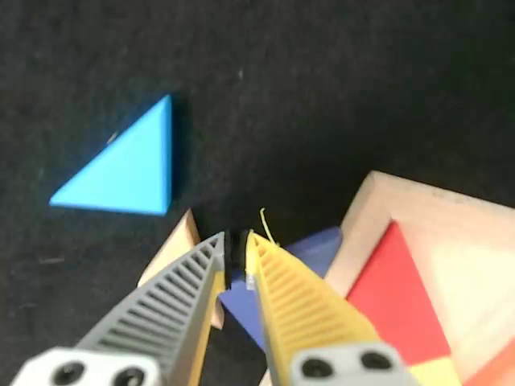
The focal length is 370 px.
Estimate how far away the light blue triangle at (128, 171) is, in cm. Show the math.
Real size: about 2.4 cm
Endpoints: (107, 147), (165, 213)
Apparent size = sqrt((165 - 107)^2 + (213 - 147)^2) = 88 px
Depth = focal length * real size / apparent size = 370 * 2.4 / 88 = 10.1 cm
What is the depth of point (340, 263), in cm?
12.1
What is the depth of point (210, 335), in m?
0.14
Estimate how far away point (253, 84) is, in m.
0.10
